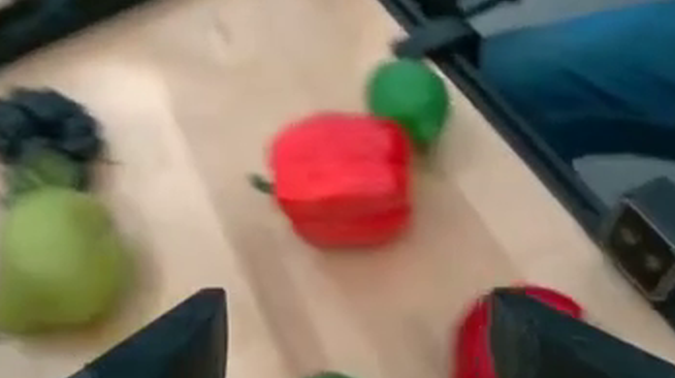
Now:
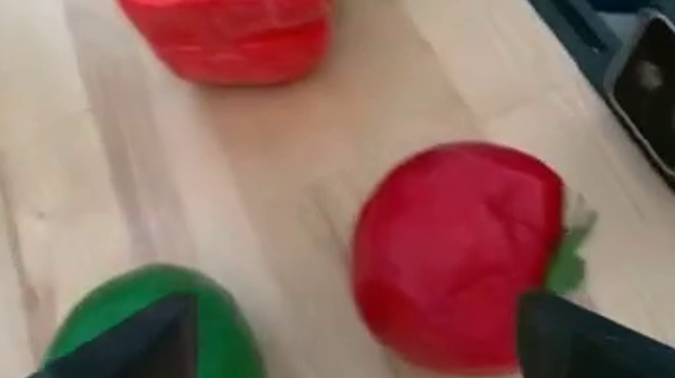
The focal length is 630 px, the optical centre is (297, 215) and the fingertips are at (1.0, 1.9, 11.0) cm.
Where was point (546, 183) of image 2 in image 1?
[572, 312]
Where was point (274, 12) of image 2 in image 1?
[378, 202]
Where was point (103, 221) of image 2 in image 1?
[263, 345]
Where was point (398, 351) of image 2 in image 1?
out of view
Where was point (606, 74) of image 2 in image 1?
[600, 234]
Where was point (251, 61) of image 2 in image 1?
[360, 231]
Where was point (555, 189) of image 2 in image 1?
[578, 315]
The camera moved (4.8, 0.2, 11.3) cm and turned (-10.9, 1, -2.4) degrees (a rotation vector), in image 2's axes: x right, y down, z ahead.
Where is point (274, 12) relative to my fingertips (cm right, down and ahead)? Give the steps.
Same point in image 1: (378, 202)
Lens distortion: small
Corrected for the turn = (378, 202) rotated by (10.9, -1, 2.4) degrees = (371, 84)
Disparity in x = 371 − 274 = 97 px
Pixels from centre = 371 − 297 = 74 px
Depth = (focal length × move right − pixels from centre × move ahead) / disparity = (630 × 4.8 − 74 × 11.3) / 97 = (3024 − 836.2) / 97 = 2187.8 / 97 = 22.6 cm
Right of the camera = (x − centre x) × depth / focal length = (274 − 297) × 22.6 / 630 = -0.8 cm
Down from the camera = (y − centre y) × depth / focal length = (12 − 215) × 22.6 / 630 = -7.3 cm
Offset = (right, down, depth) − fingertips = (-0.8, -7.3, 22.6) − (1.0, 1.9, 11.0) = (-1.8, -9.2, 11.6) cm
If I closed now, would that point be between the fingertips? no
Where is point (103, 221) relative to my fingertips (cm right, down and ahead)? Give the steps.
Same point in image 1: (263, 345)
Lens distortion: small
Corrected for the turn = (263, 345) rotated by (10.9, -1, 2.4) degrees = (250, 222)
Disparity in x = 250 − 103 = 147 px
Pixels from centre = 250 − 297 = -47 px
Depth = (focal length × move right − pixels from centre × move ahead) / disparity = (630 × 4.8 − (-47) × 11.3) / 147 = (3024 − (-531.1)) / 147 = 3555.1 / 147 = 24.2 cm
Right of the camera = (x − centre x) × depth / focal length = (103 − 297) × 24.2 / 630 = -7.5 cm
Down from the camera = (y − centre y) × depth / focal length = (221 − 215) × 24.2 / 630 = 0.2 cm
Offset = (right, down, depth) − fingertips = (-7.5, 0.2, 24.2) − (1.0, 1.9, 11.0) = (-8.5, -1.7, 13.2) cm
If I closed now, would that point be between the fingertips? no
